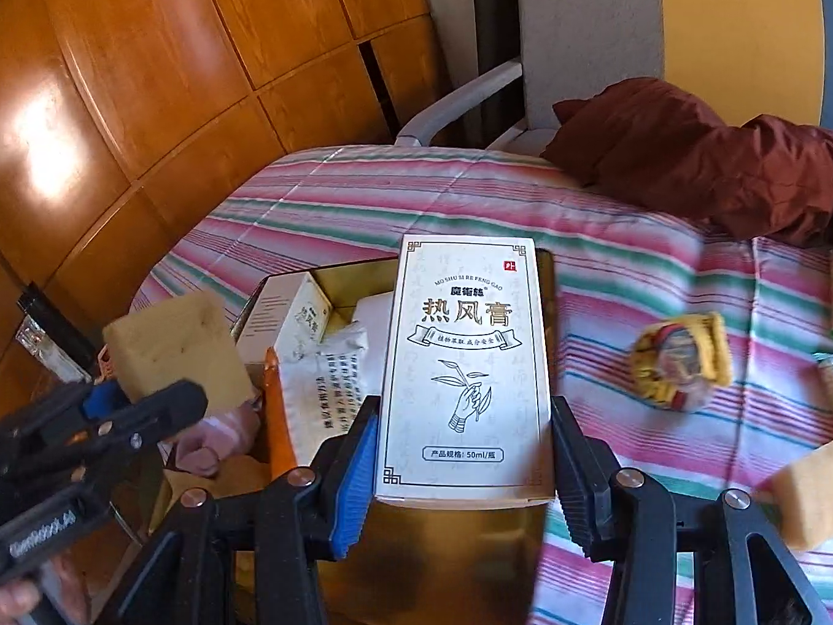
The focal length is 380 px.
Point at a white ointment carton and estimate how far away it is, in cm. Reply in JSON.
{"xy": [468, 365], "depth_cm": 11.4}
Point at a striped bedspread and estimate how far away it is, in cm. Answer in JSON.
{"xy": [619, 255], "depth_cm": 30.0}
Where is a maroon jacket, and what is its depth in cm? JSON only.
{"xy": [772, 169], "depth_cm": 20.8}
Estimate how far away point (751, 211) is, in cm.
24.3
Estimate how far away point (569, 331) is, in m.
0.265
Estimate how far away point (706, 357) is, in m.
0.184
